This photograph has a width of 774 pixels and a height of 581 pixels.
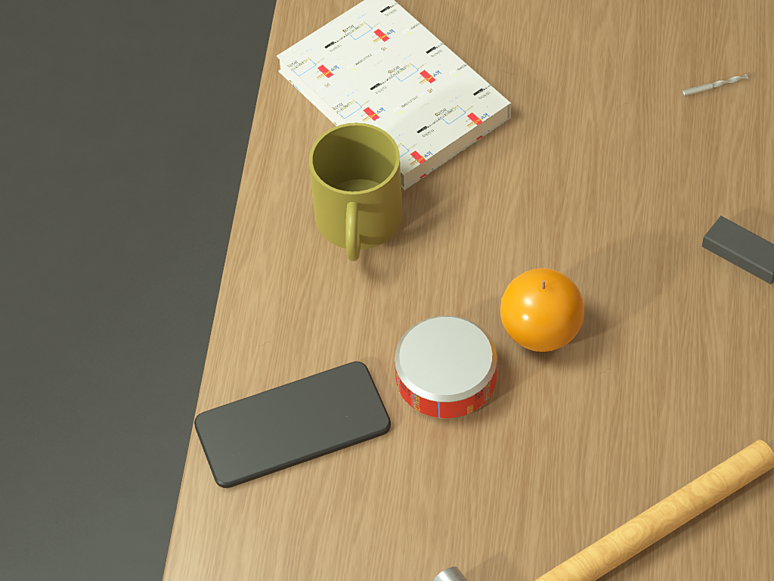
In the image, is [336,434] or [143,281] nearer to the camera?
[336,434]

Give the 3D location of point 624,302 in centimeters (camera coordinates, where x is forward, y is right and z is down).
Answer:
(178.4, 20.4, 1.0)

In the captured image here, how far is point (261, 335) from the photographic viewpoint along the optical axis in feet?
5.833

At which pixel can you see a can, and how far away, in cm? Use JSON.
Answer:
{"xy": [446, 367], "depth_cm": 171.2}

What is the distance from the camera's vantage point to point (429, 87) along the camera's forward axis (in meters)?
1.899

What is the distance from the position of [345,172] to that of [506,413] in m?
0.279

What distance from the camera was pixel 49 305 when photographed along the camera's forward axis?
2711mm

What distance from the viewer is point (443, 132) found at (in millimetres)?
1868

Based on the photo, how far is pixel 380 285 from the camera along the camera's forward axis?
5.915ft

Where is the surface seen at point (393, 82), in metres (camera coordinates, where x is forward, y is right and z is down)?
(1.903, 0.006, -0.190)

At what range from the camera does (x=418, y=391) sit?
1.702 m

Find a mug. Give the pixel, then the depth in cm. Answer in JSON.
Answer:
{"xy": [356, 169], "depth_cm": 185.3}

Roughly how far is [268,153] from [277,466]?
332 millimetres

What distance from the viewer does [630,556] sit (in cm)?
163.1

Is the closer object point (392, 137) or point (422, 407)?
point (422, 407)

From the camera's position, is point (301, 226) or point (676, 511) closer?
point (676, 511)

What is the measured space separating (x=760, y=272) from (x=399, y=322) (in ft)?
1.029

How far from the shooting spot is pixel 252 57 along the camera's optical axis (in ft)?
9.646

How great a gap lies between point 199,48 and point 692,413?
1.412 metres
